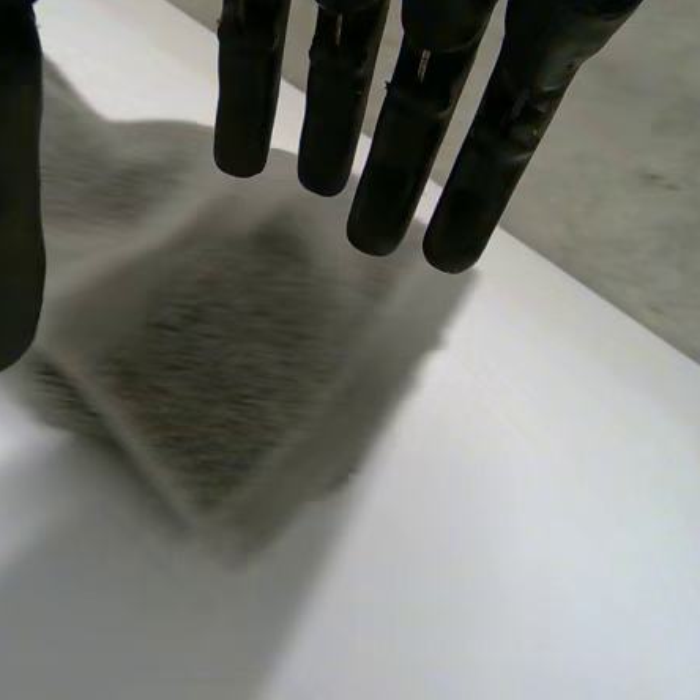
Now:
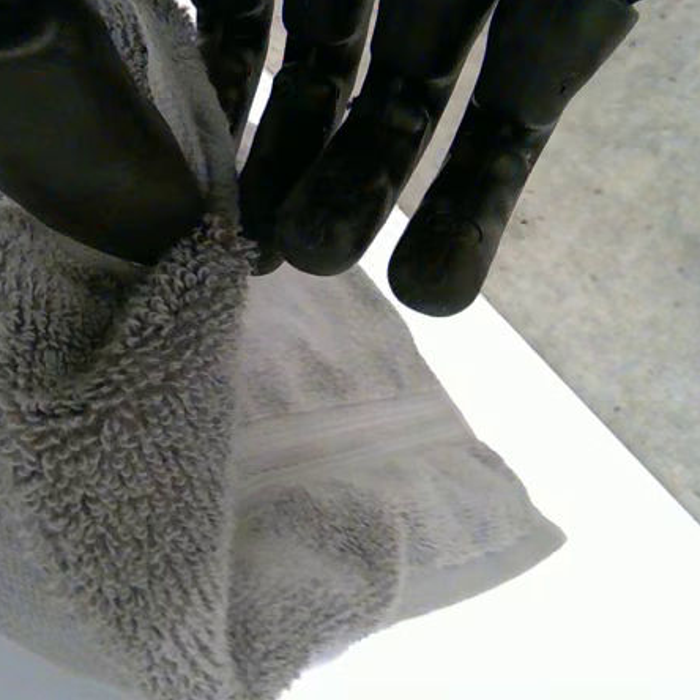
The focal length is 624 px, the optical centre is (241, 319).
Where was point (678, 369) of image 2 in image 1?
[614, 195]
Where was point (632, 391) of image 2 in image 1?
[577, 228]
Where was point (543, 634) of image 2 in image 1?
[514, 457]
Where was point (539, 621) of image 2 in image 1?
[510, 447]
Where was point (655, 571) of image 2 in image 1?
[619, 384]
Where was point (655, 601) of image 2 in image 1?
[621, 410]
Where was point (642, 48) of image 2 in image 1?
out of view
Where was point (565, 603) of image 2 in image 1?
[533, 426]
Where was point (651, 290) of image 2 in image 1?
[575, 125]
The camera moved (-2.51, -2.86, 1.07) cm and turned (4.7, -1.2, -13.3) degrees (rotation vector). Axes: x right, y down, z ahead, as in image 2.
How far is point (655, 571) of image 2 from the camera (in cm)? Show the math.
Same point in image 1: (619, 384)
Lens distortion: small
Without the rotation = (619, 384) rotated by (-4.7, 1.2, 13.3) degrees = (612, 527)
Shift in y = 527 − 571 = -44 px
Pixels from centre = 527 − 319 = 208 px
Depth = (focal length × move down − pixels from centre × move ahead) ÷ shift = (624 × (-2.86) − 208 × 1.07) ÷ (-44) = (-1784.64 − 222.56) ÷ (-44) = -2007.2 ÷ (-44) = 45.6 cm
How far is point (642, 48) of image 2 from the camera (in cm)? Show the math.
Same point in image 1: out of view, so can't triangulate
Depth by eye ≈ 52.8 cm
